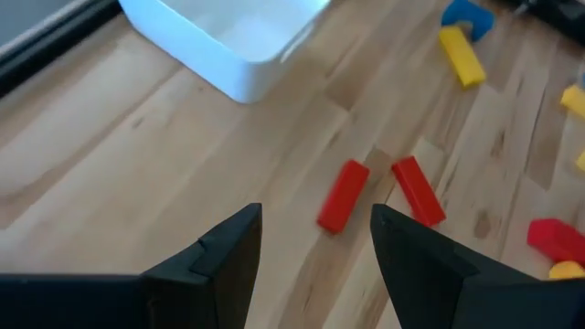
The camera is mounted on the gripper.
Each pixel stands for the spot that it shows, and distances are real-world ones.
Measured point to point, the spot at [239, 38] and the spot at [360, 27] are 0.166 m apart.
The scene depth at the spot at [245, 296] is 0.083 m.
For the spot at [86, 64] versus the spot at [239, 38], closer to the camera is the spot at [86, 64].
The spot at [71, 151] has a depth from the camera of 0.269 m.
